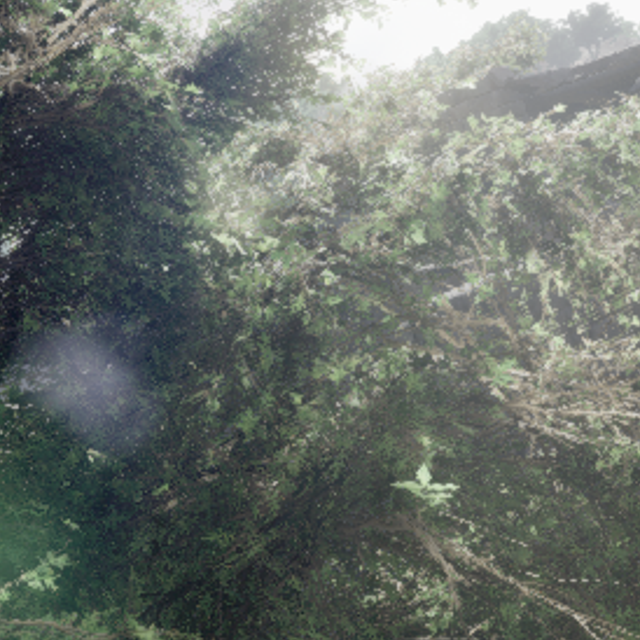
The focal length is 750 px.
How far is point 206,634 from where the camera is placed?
8.09 feet

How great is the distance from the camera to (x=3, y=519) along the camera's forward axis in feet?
8.63

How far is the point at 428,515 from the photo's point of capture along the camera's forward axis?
7.46 feet

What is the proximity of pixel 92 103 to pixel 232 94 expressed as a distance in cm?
174

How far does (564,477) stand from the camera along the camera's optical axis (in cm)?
285

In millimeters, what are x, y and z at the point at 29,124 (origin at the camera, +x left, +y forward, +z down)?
(1270, 3035, -850)

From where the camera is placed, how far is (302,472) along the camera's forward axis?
101 inches

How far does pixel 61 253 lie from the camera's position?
360cm

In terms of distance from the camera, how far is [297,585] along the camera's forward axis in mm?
2341

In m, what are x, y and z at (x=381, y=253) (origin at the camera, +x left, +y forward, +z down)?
(-0.32, 4.48, -0.39)

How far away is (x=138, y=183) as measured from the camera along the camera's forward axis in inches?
130

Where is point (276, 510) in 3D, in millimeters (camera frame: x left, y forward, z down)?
(167, 2565, 635)

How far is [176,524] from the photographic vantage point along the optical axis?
2.80m
